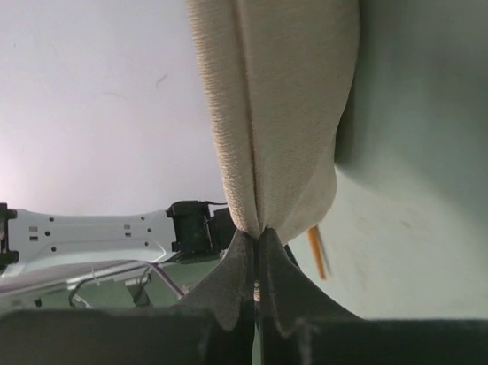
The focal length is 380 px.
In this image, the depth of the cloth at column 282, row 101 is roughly 11.6 cm.
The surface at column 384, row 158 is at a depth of 16.0 cm.
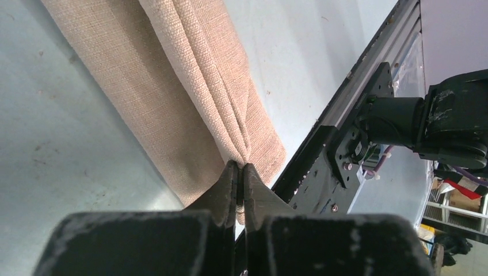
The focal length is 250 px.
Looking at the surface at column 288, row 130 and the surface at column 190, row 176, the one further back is the surface at column 288, row 130.
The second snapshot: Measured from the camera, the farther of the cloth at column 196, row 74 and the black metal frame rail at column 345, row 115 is the black metal frame rail.
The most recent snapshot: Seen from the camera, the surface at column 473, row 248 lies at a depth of 284.0 cm.
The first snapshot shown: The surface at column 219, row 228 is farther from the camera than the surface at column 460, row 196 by 44.6 cm.
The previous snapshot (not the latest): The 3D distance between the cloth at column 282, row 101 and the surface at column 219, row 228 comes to 45.6 cm.
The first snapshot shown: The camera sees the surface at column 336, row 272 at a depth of 26.1 cm.
